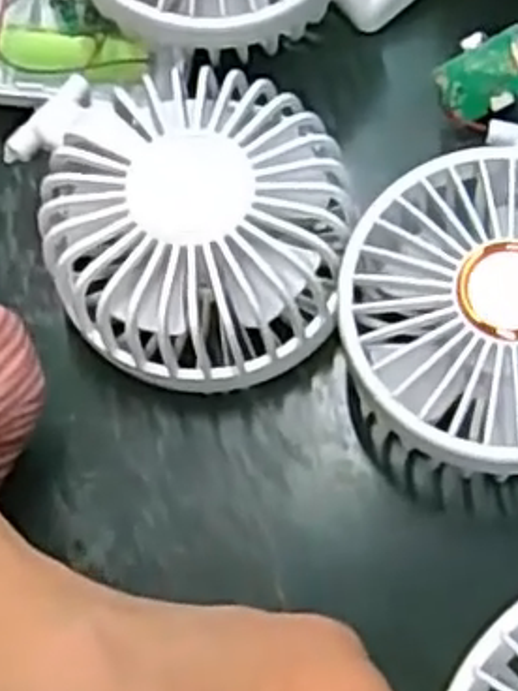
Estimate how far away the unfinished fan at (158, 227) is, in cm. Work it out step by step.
Endpoints: (4, 158), (341, 158)
Physical size ≈ 9.5 cm
Apparent size = 341 − 4 = 337 px
Focal length ≈ 1090 px
Distance from the camera = focal length × physical size ÷ apparent size = 1090 × 9.5 ÷ 337 = 30.7 cm
